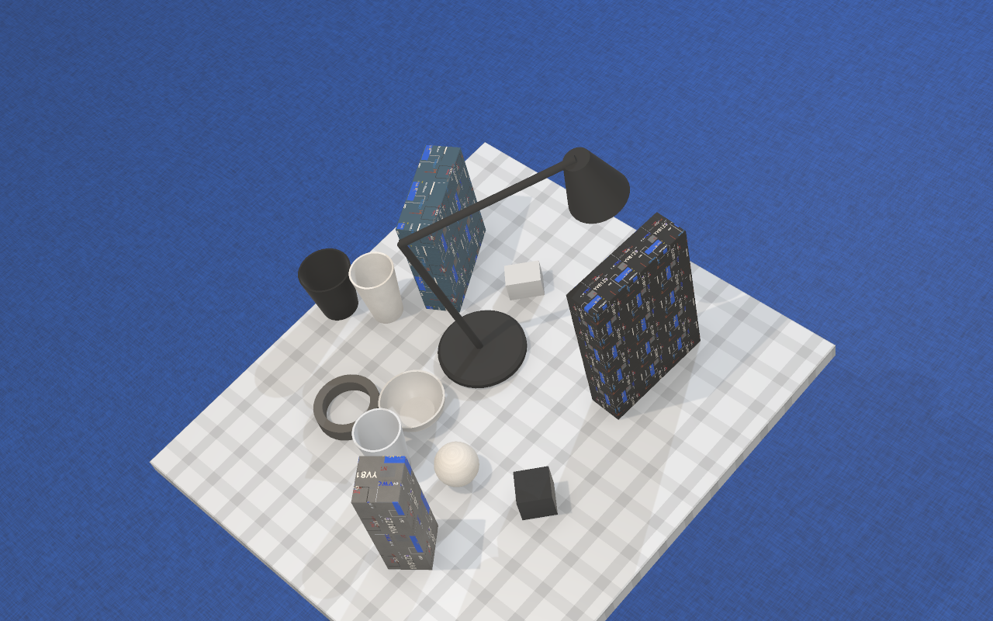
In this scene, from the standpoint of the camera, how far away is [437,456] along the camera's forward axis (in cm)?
219.3

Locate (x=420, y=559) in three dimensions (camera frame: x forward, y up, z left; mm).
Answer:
(2127, -351, 108)

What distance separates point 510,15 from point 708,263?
92.0 centimetres

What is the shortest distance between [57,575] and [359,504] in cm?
125.2

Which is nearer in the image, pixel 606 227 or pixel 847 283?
pixel 606 227

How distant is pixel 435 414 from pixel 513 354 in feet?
0.530

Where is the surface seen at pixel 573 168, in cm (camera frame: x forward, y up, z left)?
(203.5, 19.2, -10.4)

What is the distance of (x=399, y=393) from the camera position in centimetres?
231.8

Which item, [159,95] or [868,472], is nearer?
[868,472]

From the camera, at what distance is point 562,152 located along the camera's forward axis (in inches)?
134.03

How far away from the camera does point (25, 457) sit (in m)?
3.191

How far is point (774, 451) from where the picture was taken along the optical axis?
9.427 ft

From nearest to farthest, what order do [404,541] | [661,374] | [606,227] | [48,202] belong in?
[404,541]
[661,374]
[606,227]
[48,202]

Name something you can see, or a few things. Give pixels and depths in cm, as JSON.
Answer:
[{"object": "ball", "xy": [456, 464], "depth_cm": 217.4}, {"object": "bowl", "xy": [413, 399], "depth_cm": 232.2}]

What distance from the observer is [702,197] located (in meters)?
3.257

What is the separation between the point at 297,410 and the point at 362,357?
0.133m

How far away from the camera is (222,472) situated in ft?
7.596

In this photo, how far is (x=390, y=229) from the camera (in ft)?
11.049
